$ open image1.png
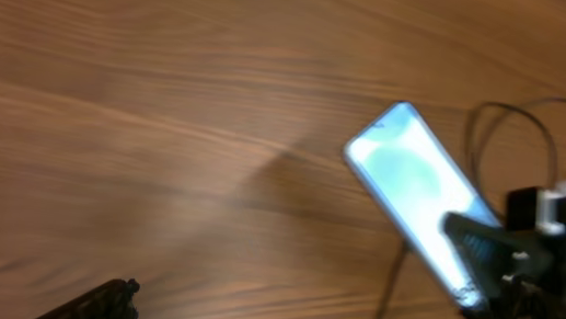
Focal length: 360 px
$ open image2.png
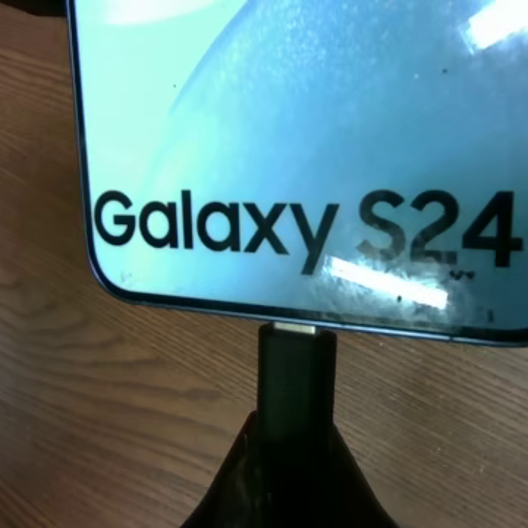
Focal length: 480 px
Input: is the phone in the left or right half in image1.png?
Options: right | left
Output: right
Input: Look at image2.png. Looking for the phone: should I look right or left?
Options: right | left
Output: right
